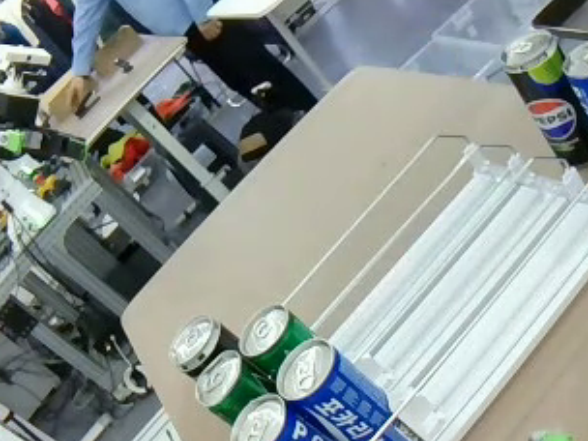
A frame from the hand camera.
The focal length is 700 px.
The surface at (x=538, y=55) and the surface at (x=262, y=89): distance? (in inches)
Best guess: 76.7 inches.
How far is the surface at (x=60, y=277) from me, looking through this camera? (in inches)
About 118.6 inches.
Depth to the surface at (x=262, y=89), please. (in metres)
Depth: 2.496 metres.
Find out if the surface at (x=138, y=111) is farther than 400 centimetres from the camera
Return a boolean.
false
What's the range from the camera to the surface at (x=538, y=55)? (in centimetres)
The surface at (x=538, y=55) sits about 60.2 centimetres away.
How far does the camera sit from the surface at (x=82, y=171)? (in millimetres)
Roughly 2635 millimetres from the viewpoint.
